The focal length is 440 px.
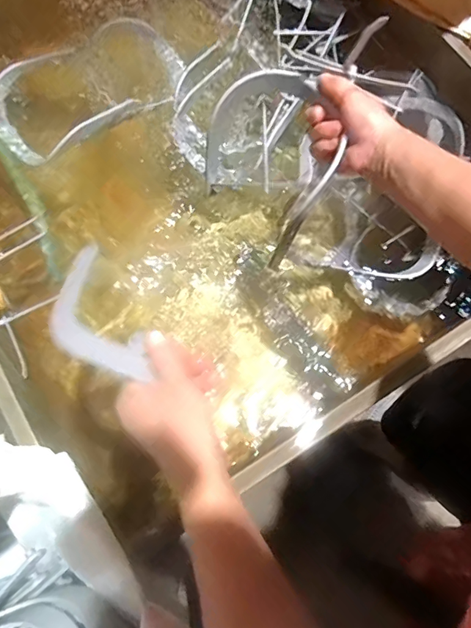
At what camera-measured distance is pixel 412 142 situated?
16.78 inches

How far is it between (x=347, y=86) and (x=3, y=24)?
675 mm

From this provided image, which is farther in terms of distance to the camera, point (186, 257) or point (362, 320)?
point (362, 320)

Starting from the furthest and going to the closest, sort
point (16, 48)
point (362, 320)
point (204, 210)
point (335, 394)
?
point (16, 48)
point (362, 320)
point (204, 210)
point (335, 394)

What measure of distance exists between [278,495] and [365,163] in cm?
52.0

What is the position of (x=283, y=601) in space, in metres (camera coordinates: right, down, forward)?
(0.032, 0.194, 0.293)

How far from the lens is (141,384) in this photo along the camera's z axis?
32.9cm

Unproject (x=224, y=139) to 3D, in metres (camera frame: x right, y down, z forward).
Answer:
(-0.018, -0.277, 0.713)

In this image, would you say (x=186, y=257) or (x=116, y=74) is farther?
(x=116, y=74)

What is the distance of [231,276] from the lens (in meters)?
0.626

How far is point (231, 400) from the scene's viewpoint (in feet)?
1.903

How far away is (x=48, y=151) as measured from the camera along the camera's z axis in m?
0.700

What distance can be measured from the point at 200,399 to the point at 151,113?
0.549 meters

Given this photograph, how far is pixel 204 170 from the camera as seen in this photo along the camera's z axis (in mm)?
701

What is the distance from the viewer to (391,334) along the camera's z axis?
74.4 cm

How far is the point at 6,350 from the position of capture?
591 millimetres

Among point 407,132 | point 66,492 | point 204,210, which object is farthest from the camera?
point 204,210

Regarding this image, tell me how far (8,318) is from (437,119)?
0.739 metres

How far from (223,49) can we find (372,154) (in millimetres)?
444

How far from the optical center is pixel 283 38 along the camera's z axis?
0.785m

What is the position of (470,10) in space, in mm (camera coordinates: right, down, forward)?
(386, -498, 751)

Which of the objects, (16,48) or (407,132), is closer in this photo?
(407,132)

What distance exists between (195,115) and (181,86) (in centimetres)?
5.7
